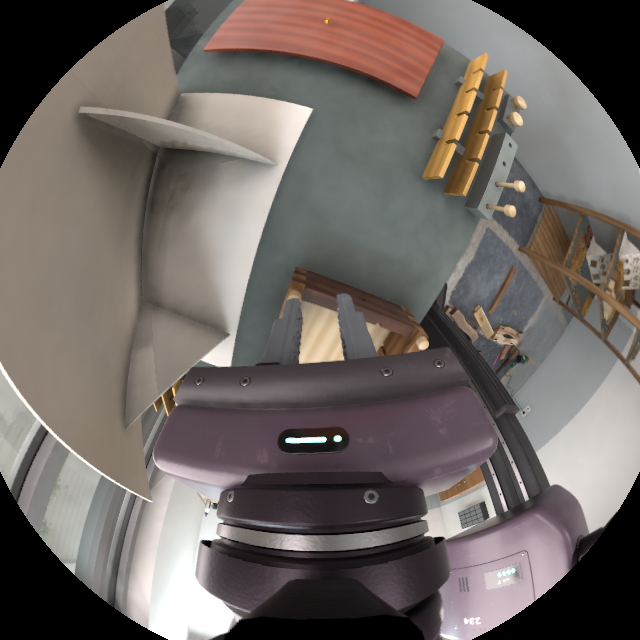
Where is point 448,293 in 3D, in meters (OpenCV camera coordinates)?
(0.827, -0.170, 1.195)

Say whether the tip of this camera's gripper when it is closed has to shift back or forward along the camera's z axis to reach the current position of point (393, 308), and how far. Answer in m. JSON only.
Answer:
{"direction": "forward", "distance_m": 0.109}

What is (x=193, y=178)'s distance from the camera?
0.194 m

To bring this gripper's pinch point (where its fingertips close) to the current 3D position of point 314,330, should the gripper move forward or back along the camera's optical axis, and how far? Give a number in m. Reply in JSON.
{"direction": "forward", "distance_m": 0.141}

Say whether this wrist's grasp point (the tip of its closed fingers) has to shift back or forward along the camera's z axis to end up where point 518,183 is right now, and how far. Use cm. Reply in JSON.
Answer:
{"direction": "back", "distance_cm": 3.5}

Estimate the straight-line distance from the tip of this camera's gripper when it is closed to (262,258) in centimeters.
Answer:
13.9

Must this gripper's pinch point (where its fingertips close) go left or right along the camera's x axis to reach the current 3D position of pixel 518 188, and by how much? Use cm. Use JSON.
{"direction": "right", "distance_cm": 22.5}

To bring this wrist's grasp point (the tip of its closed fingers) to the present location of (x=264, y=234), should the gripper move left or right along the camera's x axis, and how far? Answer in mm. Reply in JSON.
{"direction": "left", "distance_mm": 68}

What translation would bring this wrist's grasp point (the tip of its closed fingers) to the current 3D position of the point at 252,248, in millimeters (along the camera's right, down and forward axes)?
(-84, -80, 85)

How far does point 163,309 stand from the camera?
0.289 m

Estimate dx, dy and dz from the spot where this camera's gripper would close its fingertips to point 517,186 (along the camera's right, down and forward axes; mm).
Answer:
(224, -141, -32)

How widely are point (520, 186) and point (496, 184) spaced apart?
4.6cm

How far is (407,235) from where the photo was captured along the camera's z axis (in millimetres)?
243

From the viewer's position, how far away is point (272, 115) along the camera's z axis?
16.1 cm

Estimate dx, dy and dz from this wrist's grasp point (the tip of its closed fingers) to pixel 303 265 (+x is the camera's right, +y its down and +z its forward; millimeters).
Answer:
(-20, -60, 102)

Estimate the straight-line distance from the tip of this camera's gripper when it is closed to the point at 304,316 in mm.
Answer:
130

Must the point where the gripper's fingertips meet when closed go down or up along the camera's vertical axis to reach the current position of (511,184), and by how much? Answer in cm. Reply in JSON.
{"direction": "up", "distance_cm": 15.1}

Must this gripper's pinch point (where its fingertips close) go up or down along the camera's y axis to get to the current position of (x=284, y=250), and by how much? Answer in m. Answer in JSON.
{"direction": "up", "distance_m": 0.077}
